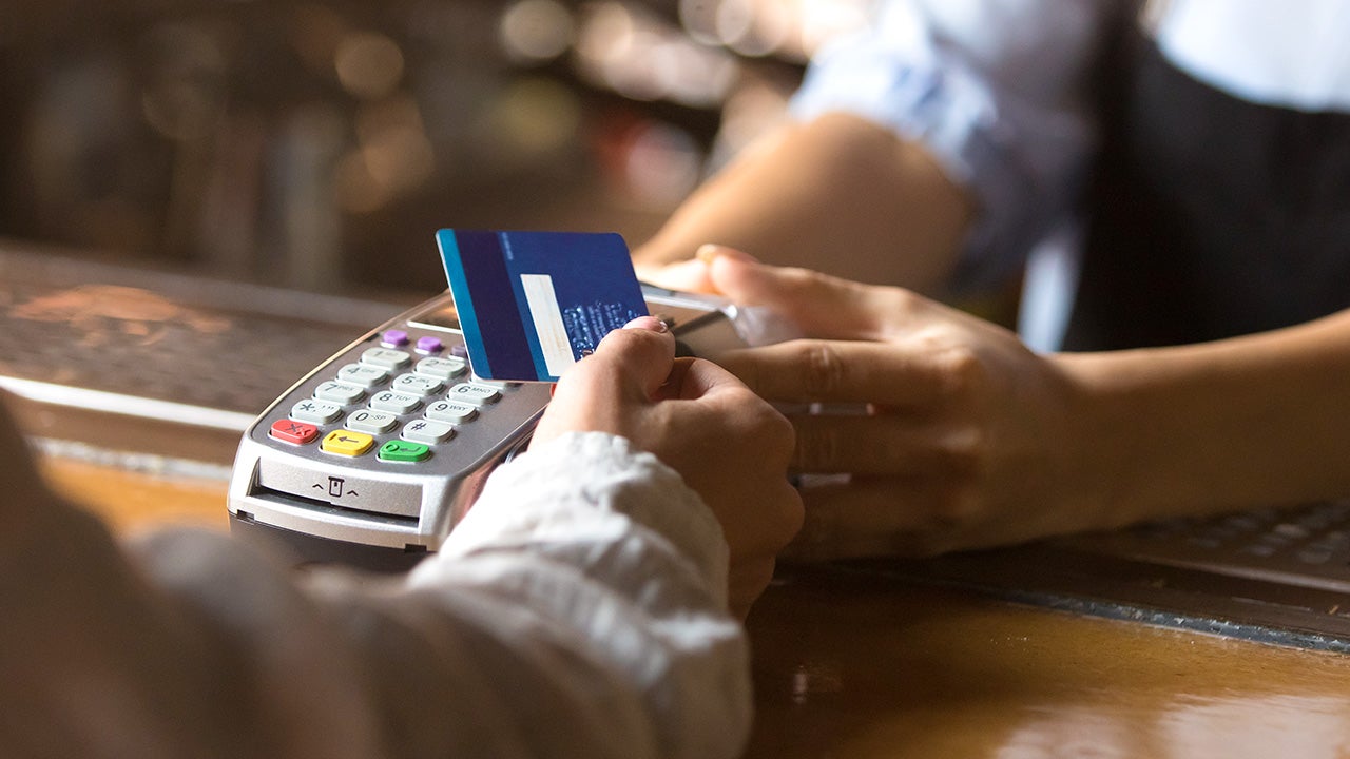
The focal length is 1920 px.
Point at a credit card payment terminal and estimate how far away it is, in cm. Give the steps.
Pixel: (403, 435)
Opposite edges: (232, 517), (722, 302)
Size in the image = sqrt((722 - 232)^2 + (517 - 302)^2) = 535 px
Actual size: about 14.8 cm
Distance = focal length * actual size / size in the image = 1920 * 14.8 / 535 = 53.1 cm
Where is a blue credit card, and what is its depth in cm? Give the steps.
Pixel: (536, 297)
Opposite edges: (456, 300), (641, 294)
Size in the image = sqrt((641 - 456)^2 + (300 - 294)^2) = 185 px
Actual size: about 5.5 cm
Distance = focal length * actual size / size in the image = 1920 * 5.5 / 185 = 57.1 cm
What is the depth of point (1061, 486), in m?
0.628
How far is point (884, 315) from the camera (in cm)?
62.8
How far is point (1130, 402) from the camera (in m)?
0.649
